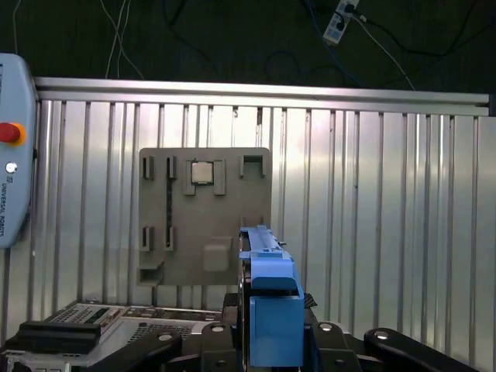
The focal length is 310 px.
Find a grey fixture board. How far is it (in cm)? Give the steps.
Location: (200, 194)
Edges: (204, 148), (204, 284)
Apparent size = 284 - 148 = 136 px
Physical size ≈ 21.6 cm
Distance from the camera = focal length × physical size / apparent size = 310 × 21.6 / 136 = 49.2 cm
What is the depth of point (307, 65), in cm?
135.5
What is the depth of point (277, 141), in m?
0.502
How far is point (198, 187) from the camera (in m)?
0.488
